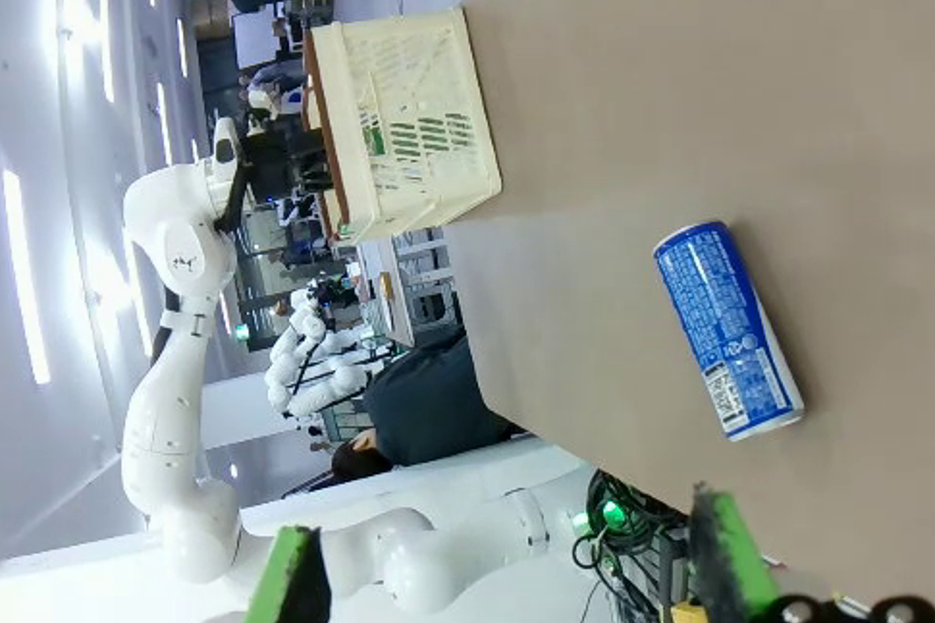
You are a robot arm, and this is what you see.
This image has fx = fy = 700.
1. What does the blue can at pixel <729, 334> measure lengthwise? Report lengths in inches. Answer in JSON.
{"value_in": 5.2}
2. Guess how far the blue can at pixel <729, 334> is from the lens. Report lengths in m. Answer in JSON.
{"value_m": 0.402}
